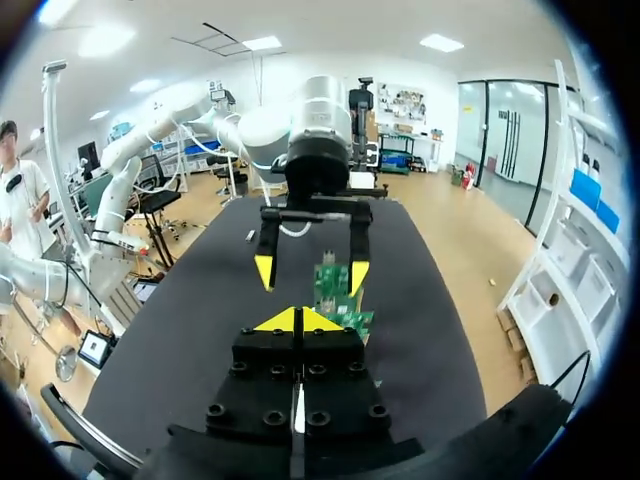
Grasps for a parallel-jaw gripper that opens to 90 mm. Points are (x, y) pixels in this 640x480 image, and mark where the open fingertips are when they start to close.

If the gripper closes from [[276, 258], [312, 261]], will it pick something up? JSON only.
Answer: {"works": false, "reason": "finger_hits_object"}

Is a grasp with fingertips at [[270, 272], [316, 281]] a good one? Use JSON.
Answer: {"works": false, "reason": "finger_hits_object"}

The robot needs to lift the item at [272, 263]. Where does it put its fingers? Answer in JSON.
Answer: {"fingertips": [[248, 268], [285, 271]]}

